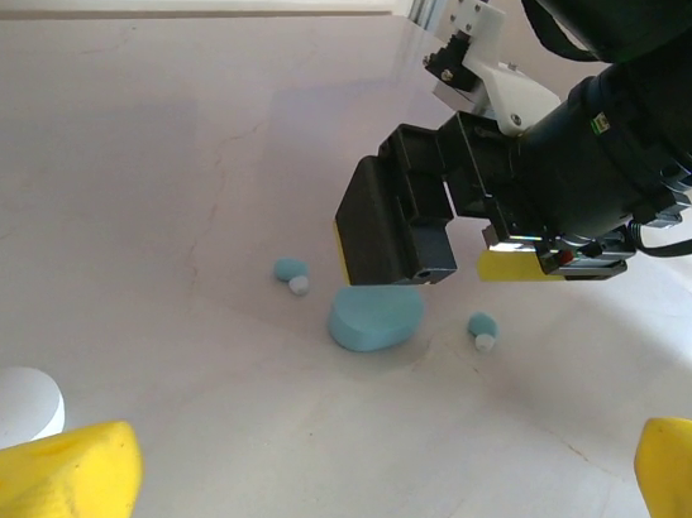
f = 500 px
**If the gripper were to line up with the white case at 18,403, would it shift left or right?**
left

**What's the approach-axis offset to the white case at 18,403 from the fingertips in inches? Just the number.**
3.4

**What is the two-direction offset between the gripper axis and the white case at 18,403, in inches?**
5.9 to the left, 2.7 down

